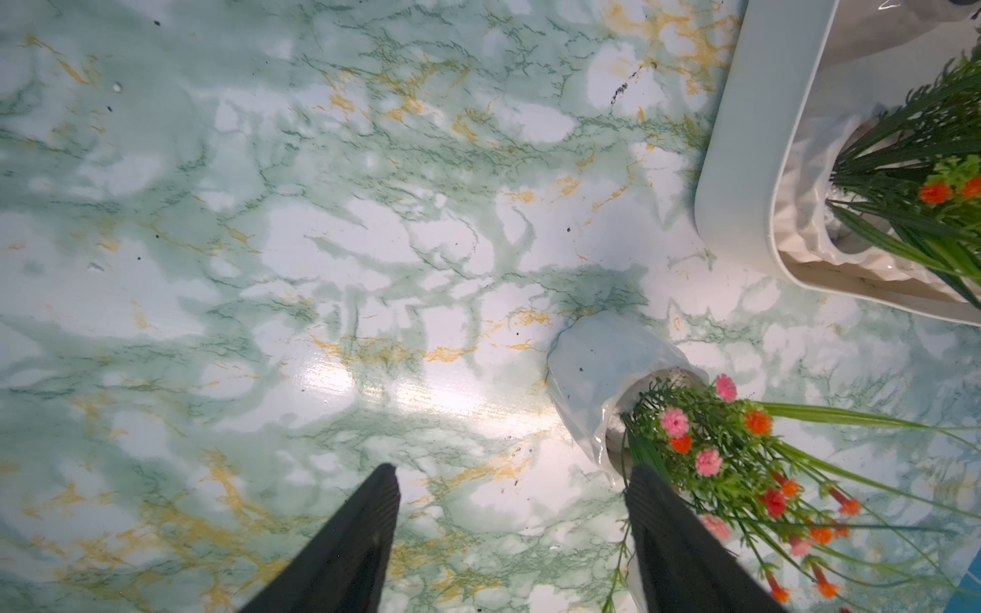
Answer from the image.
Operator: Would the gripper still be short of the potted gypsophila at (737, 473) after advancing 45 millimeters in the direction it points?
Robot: no
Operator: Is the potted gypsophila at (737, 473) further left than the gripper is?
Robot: no
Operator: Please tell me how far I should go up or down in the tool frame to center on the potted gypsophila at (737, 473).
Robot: down 36 millimeters
